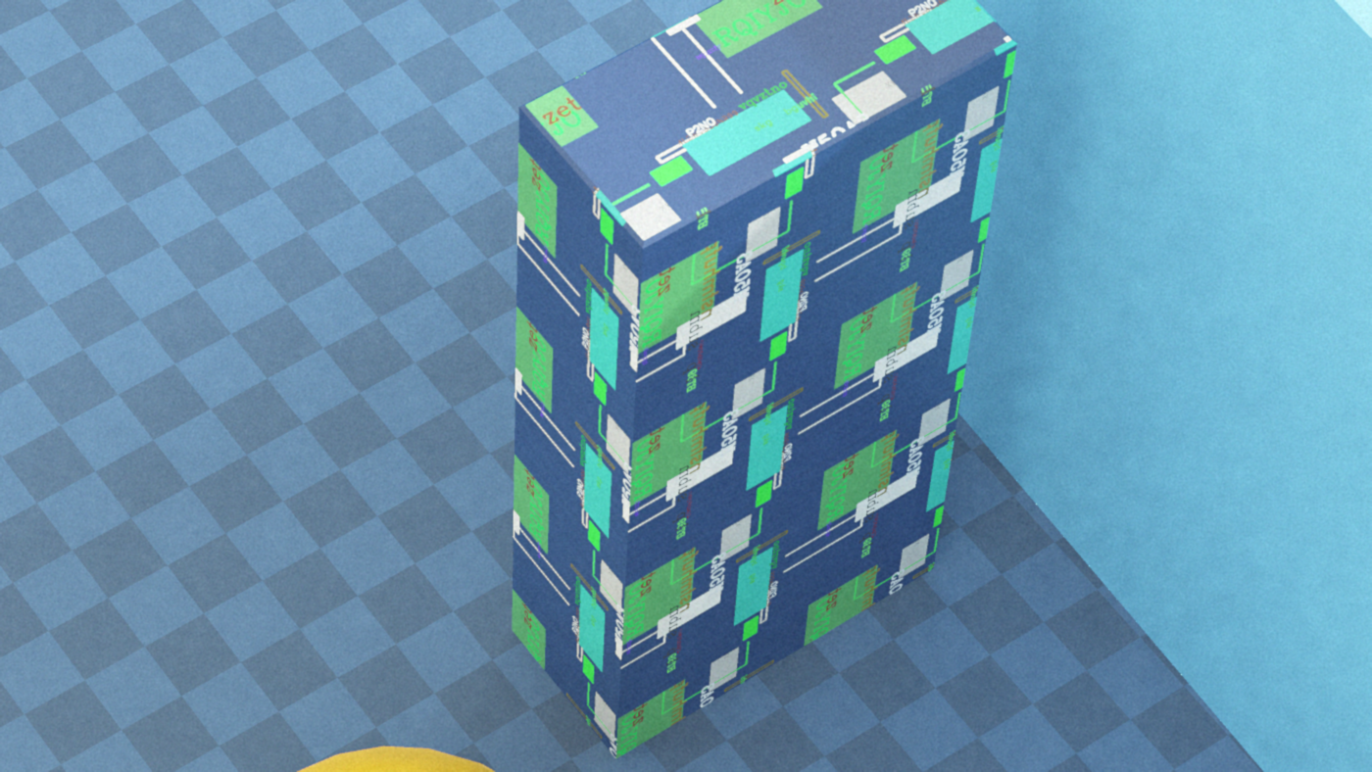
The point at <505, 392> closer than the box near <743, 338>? no
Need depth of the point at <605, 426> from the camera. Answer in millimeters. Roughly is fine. roughly 831 millimetres
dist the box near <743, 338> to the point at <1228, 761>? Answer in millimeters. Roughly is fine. roughly 173 millimetres
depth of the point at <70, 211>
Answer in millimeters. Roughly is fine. roughly 997 millimetres
